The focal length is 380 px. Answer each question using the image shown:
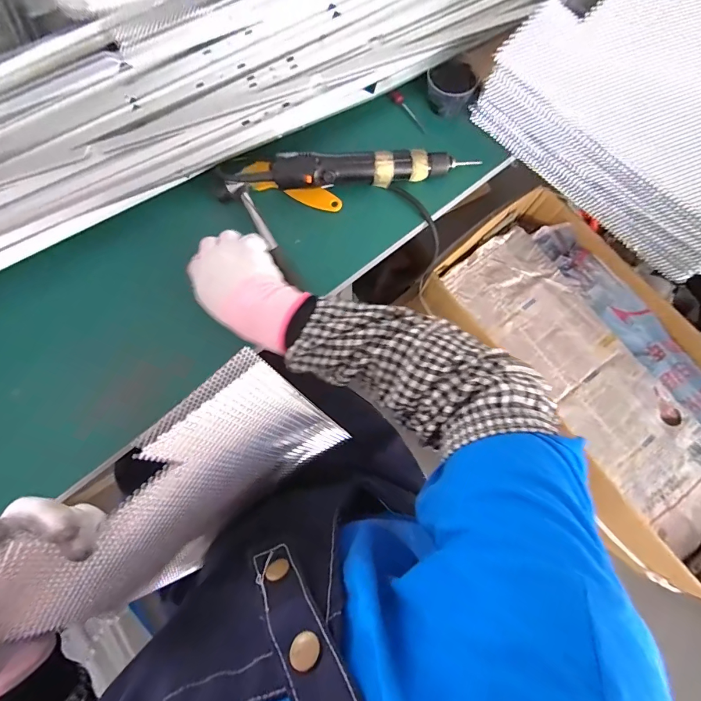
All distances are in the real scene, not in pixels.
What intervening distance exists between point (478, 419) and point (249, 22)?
49.6 centimetres

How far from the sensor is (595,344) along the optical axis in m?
0.632

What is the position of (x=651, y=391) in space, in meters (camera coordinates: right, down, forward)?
(0.481, 0.065, 0.614)

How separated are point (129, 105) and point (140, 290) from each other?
0.736ft

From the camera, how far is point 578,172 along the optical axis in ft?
1.591

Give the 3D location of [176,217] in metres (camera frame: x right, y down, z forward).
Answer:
(-0.227, -0.173, 0.500)

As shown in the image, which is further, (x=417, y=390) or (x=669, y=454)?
(x=669, y=454)

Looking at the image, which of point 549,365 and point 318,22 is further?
point 549,365

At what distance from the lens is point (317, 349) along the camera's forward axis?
1.150 ft

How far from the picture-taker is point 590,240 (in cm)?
62.7

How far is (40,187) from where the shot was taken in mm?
420

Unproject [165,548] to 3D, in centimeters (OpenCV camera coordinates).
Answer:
(-17.3, 18.6, 36.1)

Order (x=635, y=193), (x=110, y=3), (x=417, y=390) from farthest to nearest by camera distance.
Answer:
1. (x=635, y=193)
2. (x=110, y=3)
3. (x=417, y=390)

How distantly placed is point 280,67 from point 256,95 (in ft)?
0.147

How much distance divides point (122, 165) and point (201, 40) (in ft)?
0.547

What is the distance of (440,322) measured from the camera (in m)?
0.357

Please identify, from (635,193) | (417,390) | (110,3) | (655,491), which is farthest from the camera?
(655,491)

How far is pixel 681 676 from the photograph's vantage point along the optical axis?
1.371 meters

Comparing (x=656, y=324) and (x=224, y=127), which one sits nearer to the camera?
(x=224, y=127)

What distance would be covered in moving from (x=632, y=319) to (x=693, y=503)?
0.291 m

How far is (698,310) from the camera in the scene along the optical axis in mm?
865

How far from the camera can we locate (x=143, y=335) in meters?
0.569

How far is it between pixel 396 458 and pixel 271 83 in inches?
19.10
